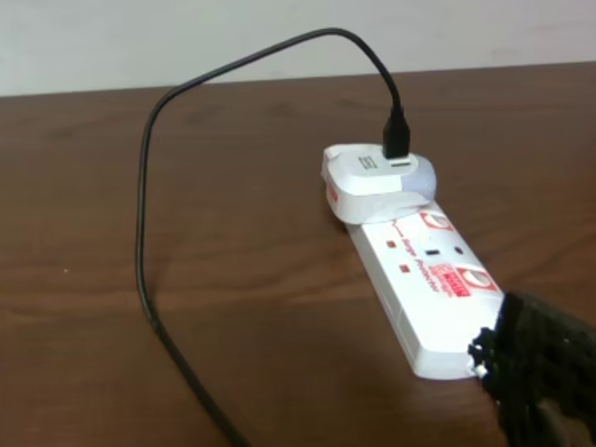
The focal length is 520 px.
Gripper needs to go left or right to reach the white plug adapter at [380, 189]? right
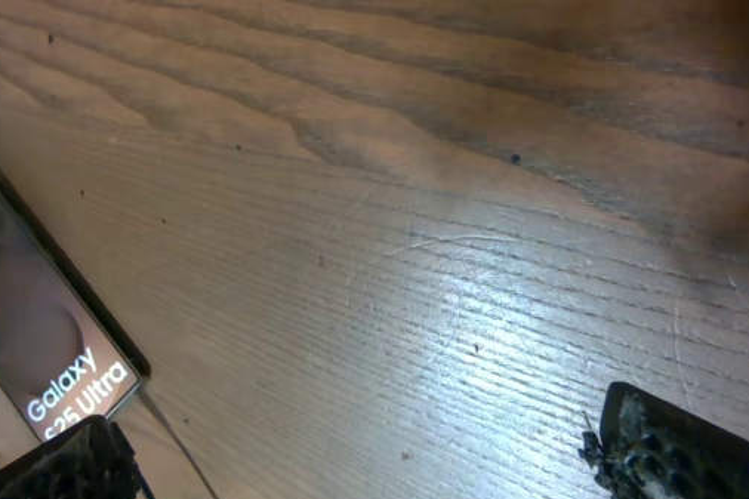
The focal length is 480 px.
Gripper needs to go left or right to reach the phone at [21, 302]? left
